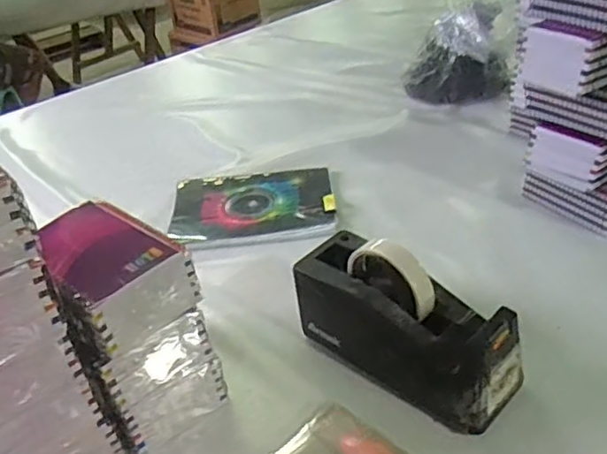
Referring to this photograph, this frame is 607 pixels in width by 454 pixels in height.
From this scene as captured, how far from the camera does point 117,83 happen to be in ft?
4.257

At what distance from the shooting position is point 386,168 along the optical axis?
2.891 feet

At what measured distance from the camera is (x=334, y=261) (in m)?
0.582

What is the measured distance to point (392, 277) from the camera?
512mm

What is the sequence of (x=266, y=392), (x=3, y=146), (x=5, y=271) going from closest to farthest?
1. (x=5, y=271)
2. (x=266, y=392)
3. (x=3, y=146)

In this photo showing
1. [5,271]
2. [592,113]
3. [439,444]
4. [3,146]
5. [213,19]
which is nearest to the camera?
[5,271]

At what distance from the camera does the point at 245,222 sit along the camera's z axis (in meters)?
0.778

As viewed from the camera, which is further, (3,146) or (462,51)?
(3,146)

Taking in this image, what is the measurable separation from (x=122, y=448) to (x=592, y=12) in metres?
0.581

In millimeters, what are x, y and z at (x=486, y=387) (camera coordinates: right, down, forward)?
(143, 125, 475)

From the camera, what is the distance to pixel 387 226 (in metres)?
0.753

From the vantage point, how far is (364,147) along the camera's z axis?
925 millimetres

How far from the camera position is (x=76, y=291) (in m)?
0.439

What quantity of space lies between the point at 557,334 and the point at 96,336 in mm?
414

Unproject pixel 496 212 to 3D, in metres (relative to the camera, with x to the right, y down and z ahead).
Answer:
(0.237, -0.018, 0.746)

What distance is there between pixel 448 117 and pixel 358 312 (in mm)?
521

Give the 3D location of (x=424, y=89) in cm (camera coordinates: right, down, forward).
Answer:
(19.6, -22.3, 98.8)

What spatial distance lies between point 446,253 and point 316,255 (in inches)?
7.35

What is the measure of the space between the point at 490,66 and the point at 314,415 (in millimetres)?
650

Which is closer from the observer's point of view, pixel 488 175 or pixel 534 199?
pixel 534 199

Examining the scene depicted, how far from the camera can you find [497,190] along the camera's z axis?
786 mm

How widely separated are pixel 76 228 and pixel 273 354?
226mm

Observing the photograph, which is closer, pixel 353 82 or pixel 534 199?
pixel 534 199
